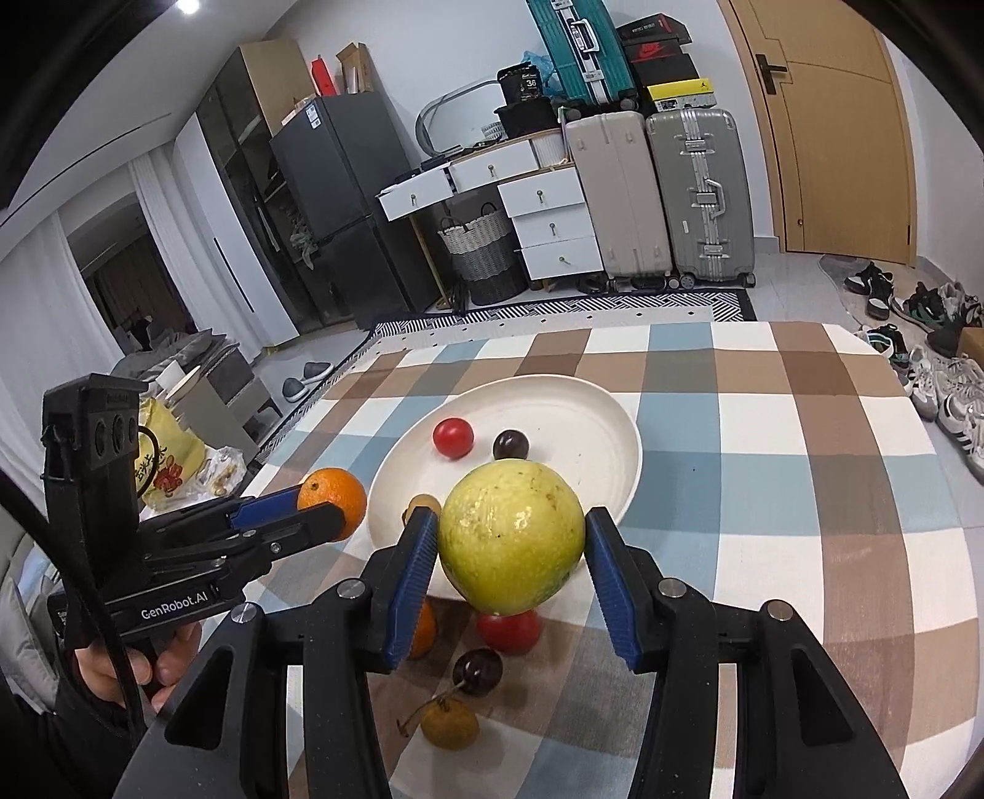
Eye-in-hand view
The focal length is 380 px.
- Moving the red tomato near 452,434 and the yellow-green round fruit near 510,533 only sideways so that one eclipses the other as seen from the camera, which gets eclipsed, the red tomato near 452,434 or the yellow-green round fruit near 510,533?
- the red tomato
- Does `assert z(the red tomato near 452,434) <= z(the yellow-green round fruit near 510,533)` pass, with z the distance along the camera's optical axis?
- no
